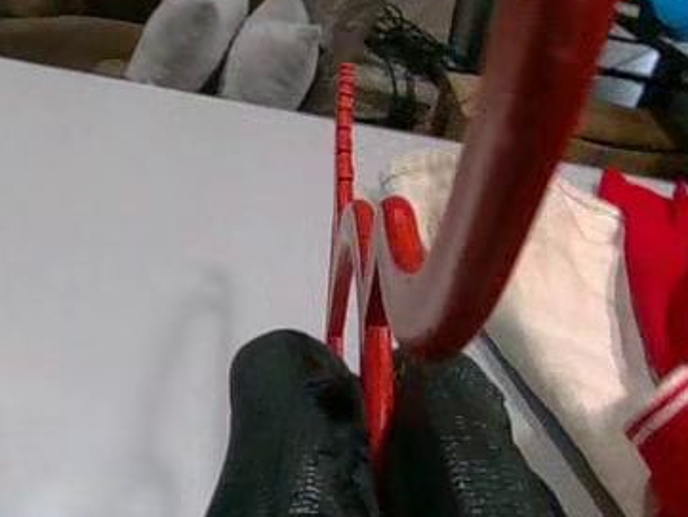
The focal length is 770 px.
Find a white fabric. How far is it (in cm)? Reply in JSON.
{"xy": [195, 21], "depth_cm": 119.3}
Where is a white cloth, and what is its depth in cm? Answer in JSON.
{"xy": [563, 325], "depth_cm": 34.8}
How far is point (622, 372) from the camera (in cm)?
32.9
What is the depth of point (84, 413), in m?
0.282
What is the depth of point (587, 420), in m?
0.296
